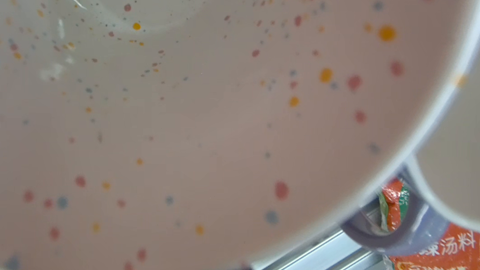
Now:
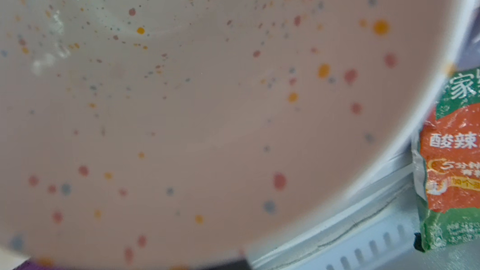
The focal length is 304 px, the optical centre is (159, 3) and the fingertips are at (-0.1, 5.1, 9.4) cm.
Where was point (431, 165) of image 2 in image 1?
[400, 266]
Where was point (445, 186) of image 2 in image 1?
out of view
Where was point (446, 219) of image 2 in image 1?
out of view
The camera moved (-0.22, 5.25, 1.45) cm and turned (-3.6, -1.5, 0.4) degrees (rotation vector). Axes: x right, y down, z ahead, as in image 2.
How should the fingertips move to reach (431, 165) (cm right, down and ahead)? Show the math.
Same point in image 1: (400, 266)
Lens distortion: small, but non-square pixels can throw off triangulation
Estimated depth ≈ 18.1 cm
Right of the camera ≈ 16.2 cm
Down from the camera ≈ 9.1 cm
From the fingertips = (right, down, depth) − fingertips = (16.2, 9.1, 18.1) − (-0.1, 5.1, 9.4) = (16.3, 4.0, 8.7) cm
Between the fingers? no
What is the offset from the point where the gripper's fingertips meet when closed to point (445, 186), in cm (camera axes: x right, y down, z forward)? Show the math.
Same point in image 1: out of view, so can't triangulate
Estimated depth ≈ 18.4 cm
Right of the camera ≈ 17.4 cm
Down from the camera ≈ 10.4 cm
From the fingertips = (right, down, depth) − fingertips = (17.4, 10.4, 18.4) − (-0.1, 5.1, 9.4) = (17.5, 5.3, 9.0) cm
Between the fingers? no
